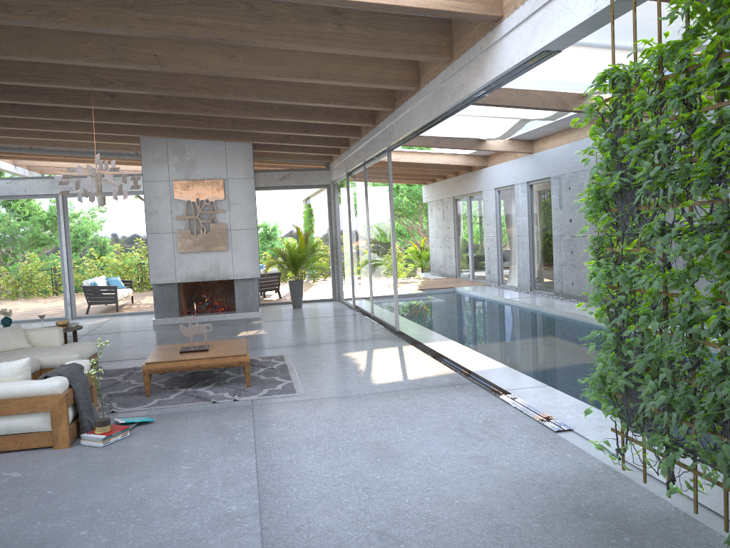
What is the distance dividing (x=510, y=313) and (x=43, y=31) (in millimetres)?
8400

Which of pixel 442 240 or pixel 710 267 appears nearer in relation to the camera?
pixel 710 267

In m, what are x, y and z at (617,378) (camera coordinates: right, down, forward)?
(1.39, 0.57, 3.47)

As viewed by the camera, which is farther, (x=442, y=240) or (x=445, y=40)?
(x=442, y=240)

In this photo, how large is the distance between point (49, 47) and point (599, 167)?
5.62 meters

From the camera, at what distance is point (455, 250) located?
19272 millimetres

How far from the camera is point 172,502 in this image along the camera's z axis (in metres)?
3.71

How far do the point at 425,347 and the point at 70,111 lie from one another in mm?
6536

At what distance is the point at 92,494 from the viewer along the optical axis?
12.8ft

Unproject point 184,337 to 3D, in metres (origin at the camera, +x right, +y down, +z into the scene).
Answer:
(-2.91, 1.02, 10.19)

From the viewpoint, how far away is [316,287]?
1461cm

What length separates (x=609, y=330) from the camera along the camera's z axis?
3700 mm

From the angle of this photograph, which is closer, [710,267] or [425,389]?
[710,267]

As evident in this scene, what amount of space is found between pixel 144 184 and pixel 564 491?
33.1ft

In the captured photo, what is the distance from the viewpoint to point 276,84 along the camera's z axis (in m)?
8.04

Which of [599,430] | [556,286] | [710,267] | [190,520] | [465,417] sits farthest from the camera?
[556,286]

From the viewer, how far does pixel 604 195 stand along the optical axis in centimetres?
368

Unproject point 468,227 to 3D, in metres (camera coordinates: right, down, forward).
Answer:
(2.96, -1.32, 18.14)

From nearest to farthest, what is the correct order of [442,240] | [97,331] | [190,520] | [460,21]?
[190,520] → [460,21] → [97,331] → [442,240]

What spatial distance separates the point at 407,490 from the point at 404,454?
0.60 meters

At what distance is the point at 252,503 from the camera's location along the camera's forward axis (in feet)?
12.0

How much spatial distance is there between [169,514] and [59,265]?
11454mm

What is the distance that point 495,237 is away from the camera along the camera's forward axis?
1613cm
